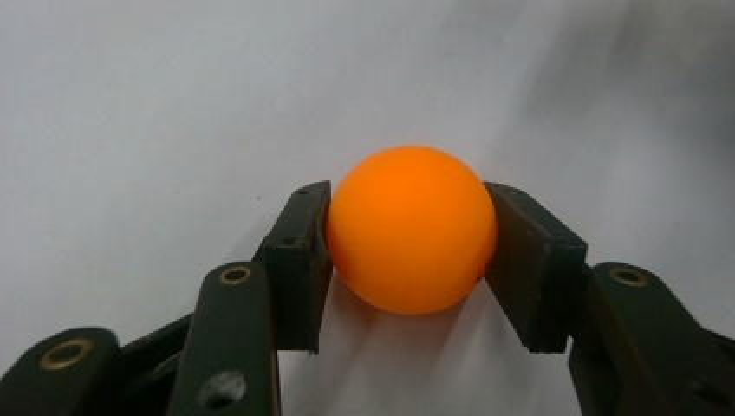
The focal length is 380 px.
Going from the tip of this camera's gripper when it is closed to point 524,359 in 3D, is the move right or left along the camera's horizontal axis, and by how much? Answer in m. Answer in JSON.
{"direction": "right", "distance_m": 0.032}

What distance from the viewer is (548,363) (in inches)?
3.89

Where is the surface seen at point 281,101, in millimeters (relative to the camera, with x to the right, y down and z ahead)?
(-33, -41, 145)

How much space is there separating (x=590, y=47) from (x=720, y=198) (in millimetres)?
82

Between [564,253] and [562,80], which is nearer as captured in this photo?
[564,253]

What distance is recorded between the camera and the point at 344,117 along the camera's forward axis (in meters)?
0.142

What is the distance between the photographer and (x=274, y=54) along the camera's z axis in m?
0.158

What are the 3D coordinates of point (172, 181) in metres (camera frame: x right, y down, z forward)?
(-0.065, -0.009, 0.124)

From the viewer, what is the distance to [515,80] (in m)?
0.155

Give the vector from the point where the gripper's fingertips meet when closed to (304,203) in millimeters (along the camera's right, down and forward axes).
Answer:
(-25, -3, -24)

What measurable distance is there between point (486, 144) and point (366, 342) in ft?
0.270

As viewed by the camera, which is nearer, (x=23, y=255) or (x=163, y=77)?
(x=23, y=255)

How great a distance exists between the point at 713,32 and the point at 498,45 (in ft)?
0.346

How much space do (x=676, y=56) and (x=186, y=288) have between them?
219 millimetres

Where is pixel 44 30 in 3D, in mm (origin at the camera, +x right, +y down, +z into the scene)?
(-139, -76, 160)

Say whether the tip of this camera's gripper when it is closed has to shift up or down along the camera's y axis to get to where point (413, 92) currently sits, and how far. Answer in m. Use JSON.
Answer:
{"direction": "up", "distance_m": 0.048}

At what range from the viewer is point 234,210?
120mm

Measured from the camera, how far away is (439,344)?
0.101 metres

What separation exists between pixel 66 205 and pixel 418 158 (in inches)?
4.50

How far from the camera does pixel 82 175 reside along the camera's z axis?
0.124m

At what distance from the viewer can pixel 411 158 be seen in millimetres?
75

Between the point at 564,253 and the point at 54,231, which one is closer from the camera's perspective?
the point at 564,253

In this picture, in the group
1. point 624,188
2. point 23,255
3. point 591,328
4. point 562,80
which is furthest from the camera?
point 562,80

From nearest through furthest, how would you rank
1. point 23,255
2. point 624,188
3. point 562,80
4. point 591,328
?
point 591,328
point 23,255
point 624,188
point 562,80

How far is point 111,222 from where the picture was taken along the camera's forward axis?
0.115 m

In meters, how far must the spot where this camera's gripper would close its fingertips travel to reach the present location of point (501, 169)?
0.045

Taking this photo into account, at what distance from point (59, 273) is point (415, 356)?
0.103 m
